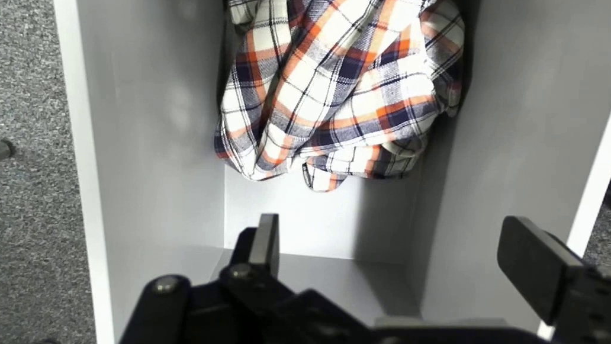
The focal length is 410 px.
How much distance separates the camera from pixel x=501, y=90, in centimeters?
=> 44.1 cm
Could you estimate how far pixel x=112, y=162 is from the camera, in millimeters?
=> 324 mm
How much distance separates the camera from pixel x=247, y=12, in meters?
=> 0.568 m
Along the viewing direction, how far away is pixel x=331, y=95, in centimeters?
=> 50.9 cm
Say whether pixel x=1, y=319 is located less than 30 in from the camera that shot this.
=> no
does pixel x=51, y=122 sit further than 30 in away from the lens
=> yes
